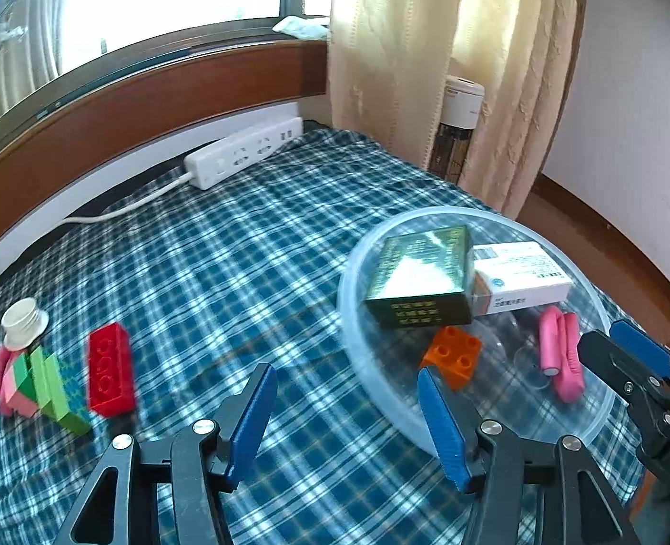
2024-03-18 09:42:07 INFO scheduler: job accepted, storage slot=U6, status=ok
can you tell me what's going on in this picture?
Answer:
black and blue robot grippers are over a cloth-covered surface with toy bricks, a power strip and a round container holding boxes and other small items.
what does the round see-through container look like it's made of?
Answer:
clear plastic
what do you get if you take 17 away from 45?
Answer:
45 minus 17 is 28.
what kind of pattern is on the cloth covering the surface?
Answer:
it has a plaid pattern of crossing dark and light lines.
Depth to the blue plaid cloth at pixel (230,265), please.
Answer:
About 23.9 centimeters from the camera.
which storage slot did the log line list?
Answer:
the storage slot was U6.
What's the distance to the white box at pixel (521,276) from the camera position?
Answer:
Maybe 19.1 centimeters.
